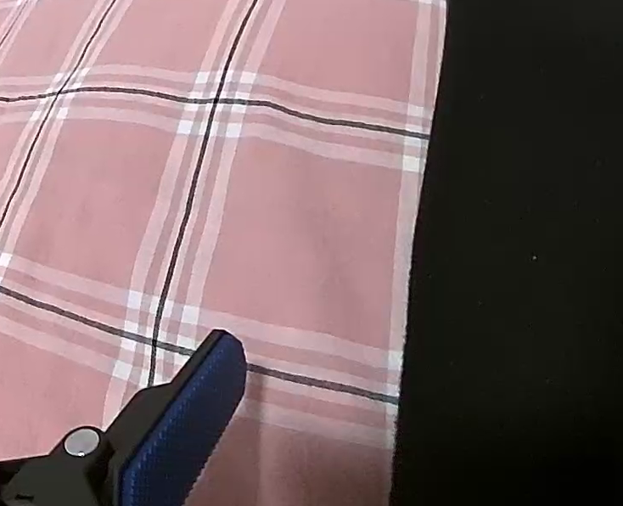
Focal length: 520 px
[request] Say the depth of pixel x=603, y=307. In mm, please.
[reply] ~114mm
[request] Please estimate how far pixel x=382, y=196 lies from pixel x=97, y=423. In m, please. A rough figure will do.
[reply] ~0.11m
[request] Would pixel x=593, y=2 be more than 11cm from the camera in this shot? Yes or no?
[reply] yes
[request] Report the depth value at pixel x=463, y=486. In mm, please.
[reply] ~105mm
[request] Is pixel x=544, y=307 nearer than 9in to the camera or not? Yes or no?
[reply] yes
